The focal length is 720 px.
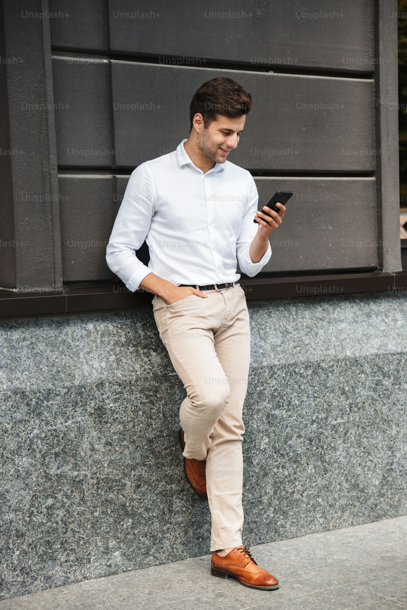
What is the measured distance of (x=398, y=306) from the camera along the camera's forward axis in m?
5.07

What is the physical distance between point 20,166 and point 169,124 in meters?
1.03

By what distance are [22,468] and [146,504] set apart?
77 centimetres

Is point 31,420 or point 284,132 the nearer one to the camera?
point 31,420

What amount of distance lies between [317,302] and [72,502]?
203cm

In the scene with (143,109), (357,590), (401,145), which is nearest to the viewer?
(357,590)

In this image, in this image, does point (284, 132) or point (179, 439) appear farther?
point (284, 132)

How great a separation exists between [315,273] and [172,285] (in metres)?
1.58

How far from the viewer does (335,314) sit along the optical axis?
4836 mm

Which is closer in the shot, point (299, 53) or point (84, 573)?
point (84, 573)

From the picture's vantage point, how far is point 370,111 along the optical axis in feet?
17.3

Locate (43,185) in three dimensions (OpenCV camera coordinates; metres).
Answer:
(-0.91, -0.68, 4.09)

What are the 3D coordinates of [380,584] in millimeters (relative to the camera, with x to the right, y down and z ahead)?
(940, 1481, 3820)

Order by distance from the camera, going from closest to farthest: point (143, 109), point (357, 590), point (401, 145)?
point (357, 590) < point (143, 109) < point (401, 145)

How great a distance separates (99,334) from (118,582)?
135 cm

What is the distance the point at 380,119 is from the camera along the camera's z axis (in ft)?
17.1

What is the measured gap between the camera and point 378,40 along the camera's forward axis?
521 cm

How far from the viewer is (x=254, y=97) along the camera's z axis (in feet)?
15.9

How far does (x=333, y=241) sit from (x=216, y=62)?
1.49 meters

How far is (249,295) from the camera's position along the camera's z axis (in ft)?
14.6

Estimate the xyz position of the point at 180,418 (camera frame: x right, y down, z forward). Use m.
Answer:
(-0.12, 0.61, 3.87)

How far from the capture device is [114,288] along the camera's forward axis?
13.8ft

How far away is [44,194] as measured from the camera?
409 centimetres
